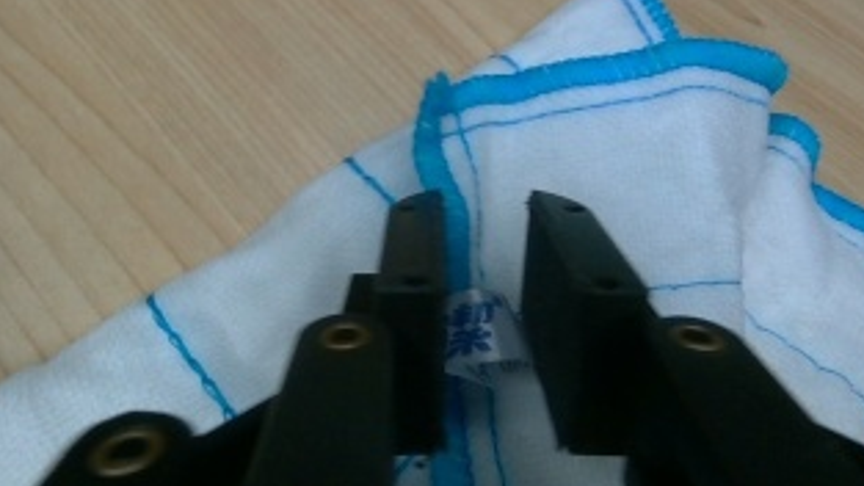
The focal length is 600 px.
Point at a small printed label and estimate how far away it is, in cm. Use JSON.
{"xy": [484, 346], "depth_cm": 9.3}
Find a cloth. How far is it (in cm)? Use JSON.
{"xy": [614, 114], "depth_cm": 11.7}
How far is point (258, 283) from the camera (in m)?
0.096
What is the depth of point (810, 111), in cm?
16.0
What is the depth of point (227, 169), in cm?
13.2
